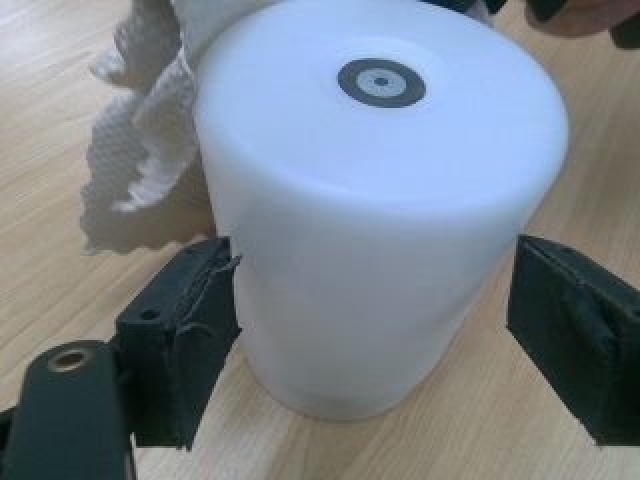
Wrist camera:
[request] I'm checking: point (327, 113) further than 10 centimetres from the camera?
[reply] no
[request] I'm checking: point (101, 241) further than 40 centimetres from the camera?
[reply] no
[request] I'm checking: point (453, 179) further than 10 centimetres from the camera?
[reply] no
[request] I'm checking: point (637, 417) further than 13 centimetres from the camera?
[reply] no
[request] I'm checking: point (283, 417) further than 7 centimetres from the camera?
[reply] yes
